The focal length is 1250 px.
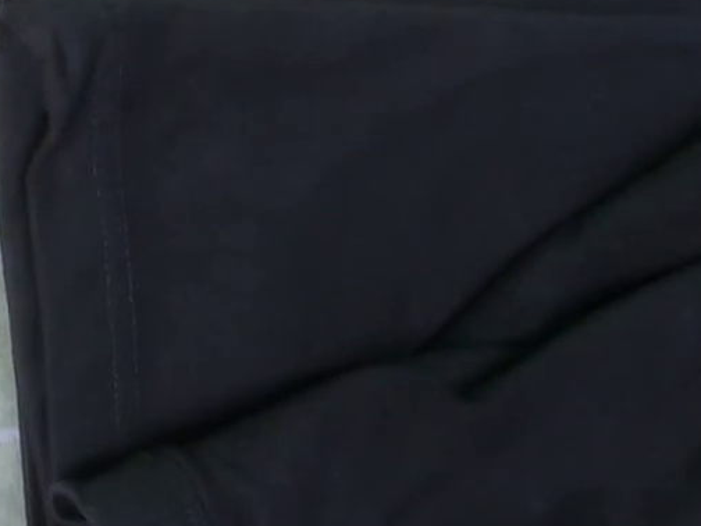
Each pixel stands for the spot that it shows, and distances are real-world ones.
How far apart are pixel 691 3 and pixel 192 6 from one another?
6.50 inches

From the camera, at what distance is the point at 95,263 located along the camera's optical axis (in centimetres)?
27.0

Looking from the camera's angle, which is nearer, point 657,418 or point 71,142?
point 71,142

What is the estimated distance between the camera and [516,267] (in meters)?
0.338

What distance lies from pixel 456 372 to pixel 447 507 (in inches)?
1.29

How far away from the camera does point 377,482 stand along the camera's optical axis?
0.284 m

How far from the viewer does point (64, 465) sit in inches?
10.47

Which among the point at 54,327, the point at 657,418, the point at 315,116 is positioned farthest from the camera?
the point at 657,418

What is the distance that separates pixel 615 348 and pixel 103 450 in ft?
0.445

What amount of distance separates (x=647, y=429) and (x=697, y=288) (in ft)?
0.137

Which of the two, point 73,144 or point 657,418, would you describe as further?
point 657,418

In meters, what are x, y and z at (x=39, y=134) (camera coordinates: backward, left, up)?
(-0.261, 0.065, 0.027)

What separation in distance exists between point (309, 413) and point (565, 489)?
77 millimetres

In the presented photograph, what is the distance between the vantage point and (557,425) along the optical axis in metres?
0.318

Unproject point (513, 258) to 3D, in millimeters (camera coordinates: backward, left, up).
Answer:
(-340, -43, 1)

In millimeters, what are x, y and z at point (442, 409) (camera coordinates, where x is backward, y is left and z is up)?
(-296, -22, -34)

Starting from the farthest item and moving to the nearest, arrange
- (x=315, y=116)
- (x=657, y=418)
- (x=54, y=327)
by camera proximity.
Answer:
(x=657, y=418) > (x=315, y=116) > (x=54, y=327)

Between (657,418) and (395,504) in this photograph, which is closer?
(395,504)

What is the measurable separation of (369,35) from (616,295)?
97 millimetres

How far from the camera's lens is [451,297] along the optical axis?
12.88 inches

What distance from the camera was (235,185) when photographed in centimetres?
29.1

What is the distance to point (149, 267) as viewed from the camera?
0.278 m

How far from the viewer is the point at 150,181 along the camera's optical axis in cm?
27.8
